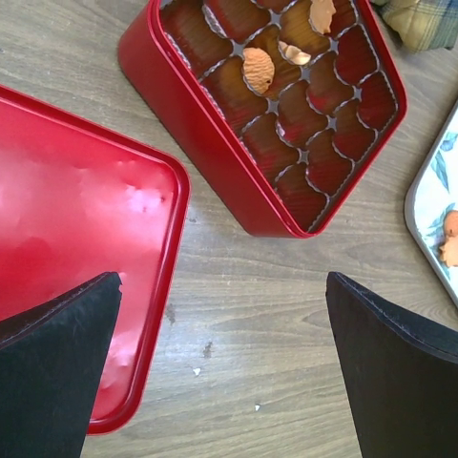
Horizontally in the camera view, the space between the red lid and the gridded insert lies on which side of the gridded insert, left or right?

left

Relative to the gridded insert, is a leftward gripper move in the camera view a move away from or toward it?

away from

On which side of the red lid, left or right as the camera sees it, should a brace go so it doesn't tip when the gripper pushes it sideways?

left

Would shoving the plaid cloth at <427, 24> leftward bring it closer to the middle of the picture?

yes

